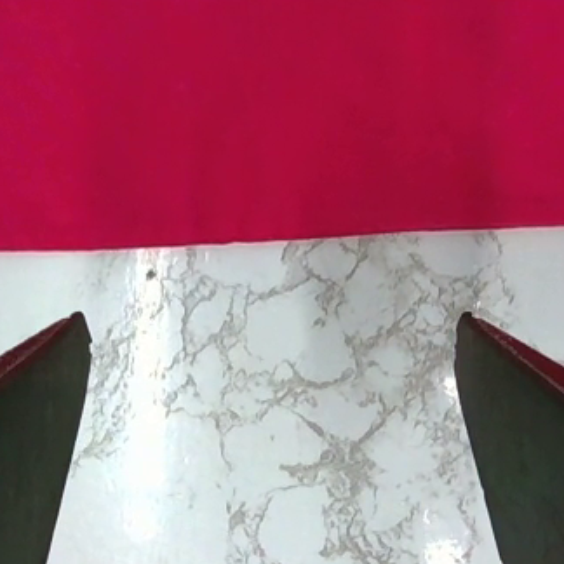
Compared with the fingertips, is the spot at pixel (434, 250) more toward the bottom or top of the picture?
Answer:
Top.
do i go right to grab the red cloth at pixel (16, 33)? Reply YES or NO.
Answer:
NO.
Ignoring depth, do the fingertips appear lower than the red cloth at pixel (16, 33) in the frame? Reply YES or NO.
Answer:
YES.
